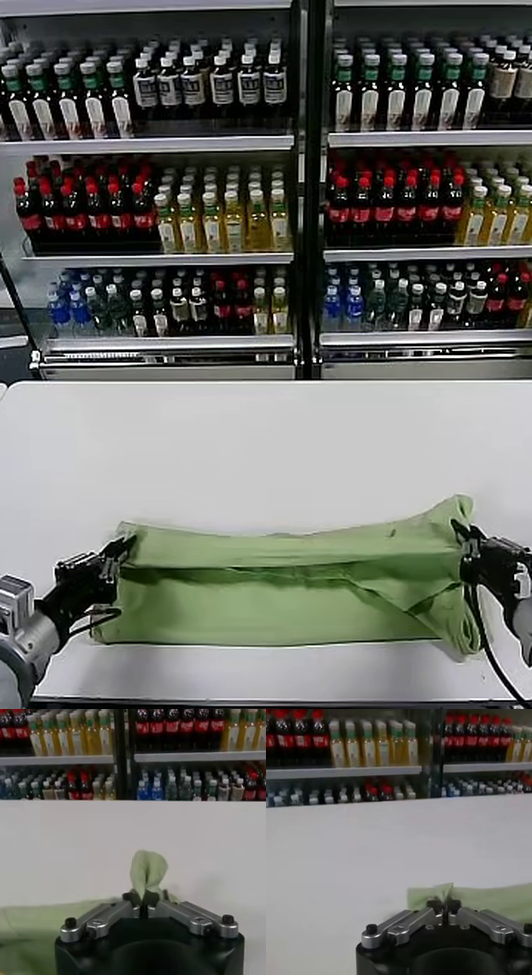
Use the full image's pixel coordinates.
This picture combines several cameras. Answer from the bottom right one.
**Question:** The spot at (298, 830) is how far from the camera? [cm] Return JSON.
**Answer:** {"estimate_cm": 44.3}

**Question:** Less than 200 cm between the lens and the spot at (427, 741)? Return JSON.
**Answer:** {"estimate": true}

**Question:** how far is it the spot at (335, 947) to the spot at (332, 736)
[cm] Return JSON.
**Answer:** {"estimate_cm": 109.6}

